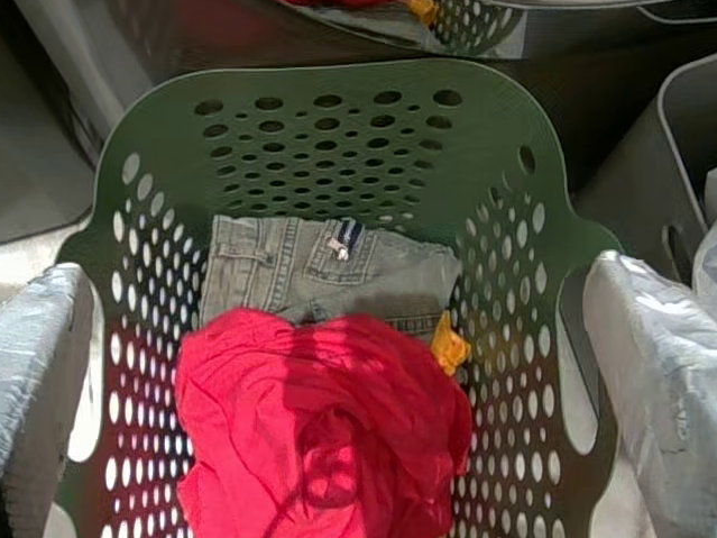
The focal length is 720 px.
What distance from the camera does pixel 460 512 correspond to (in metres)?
0.637

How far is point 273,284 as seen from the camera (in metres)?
0.620

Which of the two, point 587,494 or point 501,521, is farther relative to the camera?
point 501,521

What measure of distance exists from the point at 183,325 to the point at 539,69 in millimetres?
334

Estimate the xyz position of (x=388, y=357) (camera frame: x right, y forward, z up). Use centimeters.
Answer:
(2.2, 56.7, -6.9)

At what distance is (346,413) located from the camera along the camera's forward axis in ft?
1.770

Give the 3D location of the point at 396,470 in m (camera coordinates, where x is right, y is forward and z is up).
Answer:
(0.030, 0.590, -0.162)

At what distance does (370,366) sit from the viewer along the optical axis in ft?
1.824

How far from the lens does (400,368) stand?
570 mm

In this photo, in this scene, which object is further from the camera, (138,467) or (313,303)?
(313,303)

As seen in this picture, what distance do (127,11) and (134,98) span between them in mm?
91

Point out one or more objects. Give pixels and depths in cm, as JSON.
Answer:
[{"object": "yellow cloth", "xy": [451, 348], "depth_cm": 62.7}, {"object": "green perforated laundry basket", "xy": [332, 112], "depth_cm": 52.2}, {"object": "pink-red garment", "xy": [323, 446], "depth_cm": 53.5}]

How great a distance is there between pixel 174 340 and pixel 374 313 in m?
0.166

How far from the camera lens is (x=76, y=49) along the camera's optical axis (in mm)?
445

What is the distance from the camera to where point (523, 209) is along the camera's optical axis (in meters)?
0.519

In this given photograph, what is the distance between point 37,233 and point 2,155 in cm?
17.0

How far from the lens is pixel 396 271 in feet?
2.097
